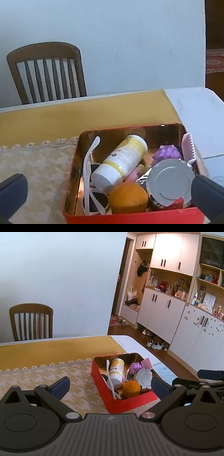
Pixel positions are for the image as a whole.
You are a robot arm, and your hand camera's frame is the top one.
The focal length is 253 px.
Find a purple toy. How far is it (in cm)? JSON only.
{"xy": [168, 153], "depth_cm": 37.5}
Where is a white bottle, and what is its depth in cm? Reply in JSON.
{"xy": [119, 163], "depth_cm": 37.6}
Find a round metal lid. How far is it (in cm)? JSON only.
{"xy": [170, 180], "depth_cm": 33.4}
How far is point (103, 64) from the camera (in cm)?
133.8
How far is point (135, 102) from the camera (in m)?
0.625
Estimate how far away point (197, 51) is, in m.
1.324
